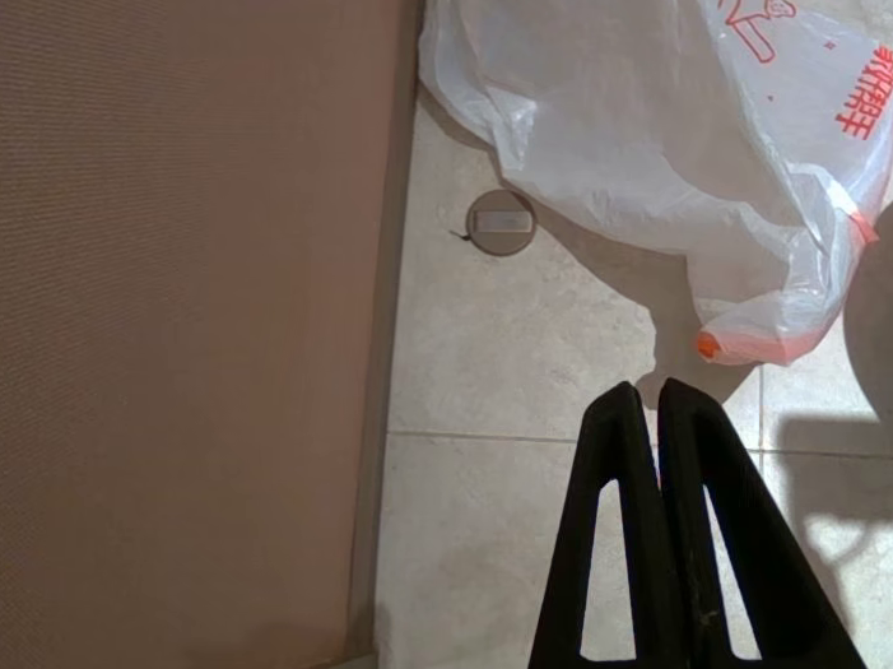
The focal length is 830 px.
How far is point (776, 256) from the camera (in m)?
0.475
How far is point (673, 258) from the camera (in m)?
0.699
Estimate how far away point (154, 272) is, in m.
0.312
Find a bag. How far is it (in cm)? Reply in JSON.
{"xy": [674, 100], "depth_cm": 55.4}
